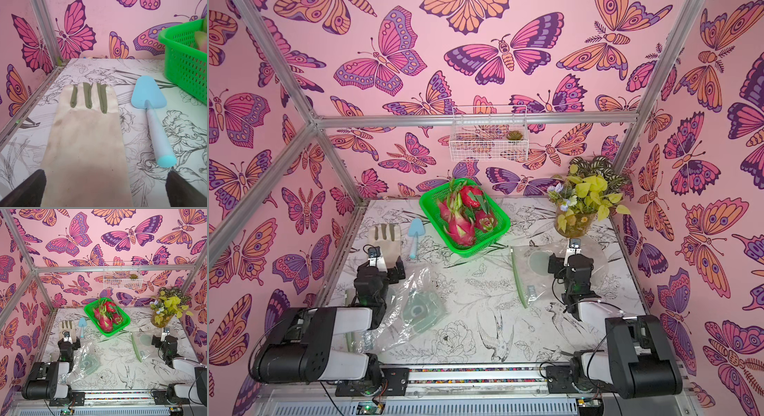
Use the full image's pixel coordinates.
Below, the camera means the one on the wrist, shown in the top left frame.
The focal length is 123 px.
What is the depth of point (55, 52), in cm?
46.8
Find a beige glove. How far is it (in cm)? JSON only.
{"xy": [88, 142], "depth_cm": 20.9}
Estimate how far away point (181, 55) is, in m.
0.25
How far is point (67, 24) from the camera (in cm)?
41.8
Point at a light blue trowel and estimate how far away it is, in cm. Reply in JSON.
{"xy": [154, 118], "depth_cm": 22.3}
